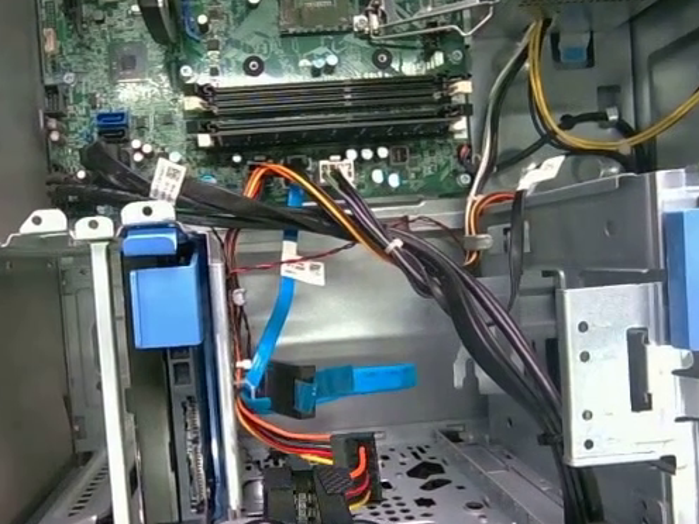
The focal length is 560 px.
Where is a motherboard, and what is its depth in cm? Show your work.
Pixel: (219, 55)
Edges: (42, 66), (468, 66)
Span in the image = 468 - 42 = 426 px
Physical span ~ 24.4 cm
Distance from the camera = focal length * physical span / span in the image = 560 * 24.4 / 426 = 32.1 cm
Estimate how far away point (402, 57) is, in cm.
32.3
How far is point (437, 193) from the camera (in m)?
0.328
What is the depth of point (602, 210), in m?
0.213
